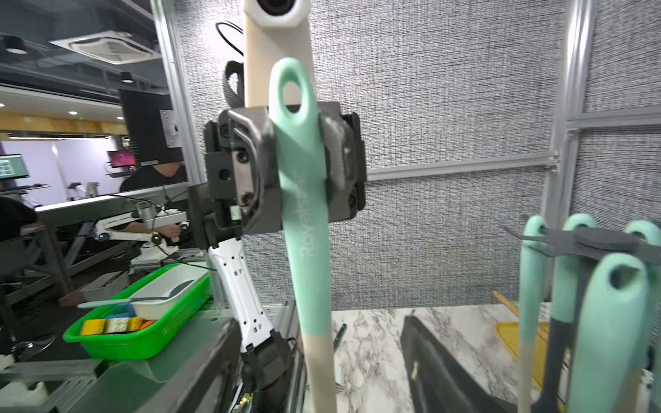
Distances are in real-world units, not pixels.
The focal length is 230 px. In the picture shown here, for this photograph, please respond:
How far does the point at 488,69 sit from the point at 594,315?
0.695 meters

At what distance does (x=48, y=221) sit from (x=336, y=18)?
956 millimetres

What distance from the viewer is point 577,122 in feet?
1.894

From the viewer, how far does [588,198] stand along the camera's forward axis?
597 mm

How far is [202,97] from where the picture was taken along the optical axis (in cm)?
67.5

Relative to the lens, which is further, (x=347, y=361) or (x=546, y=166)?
(x=546, y=166)

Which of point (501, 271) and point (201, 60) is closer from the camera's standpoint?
point (201, 60)

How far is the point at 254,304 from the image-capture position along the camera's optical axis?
1.492 feet

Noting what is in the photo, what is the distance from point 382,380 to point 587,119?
75.1 cm

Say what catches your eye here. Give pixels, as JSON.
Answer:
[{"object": "free kitchen utensil rack", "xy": [600, 242]}]

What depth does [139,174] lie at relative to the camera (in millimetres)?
777

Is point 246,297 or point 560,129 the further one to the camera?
point 560,129

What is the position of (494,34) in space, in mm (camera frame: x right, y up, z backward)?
(456, 409, -609)

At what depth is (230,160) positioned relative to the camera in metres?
0.145

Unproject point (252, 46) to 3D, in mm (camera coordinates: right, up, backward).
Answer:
(-40, 83, -134)

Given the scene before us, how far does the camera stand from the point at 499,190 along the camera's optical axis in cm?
69.1

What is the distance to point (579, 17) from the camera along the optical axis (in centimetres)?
55.6

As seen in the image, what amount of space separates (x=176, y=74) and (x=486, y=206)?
975 millimetres
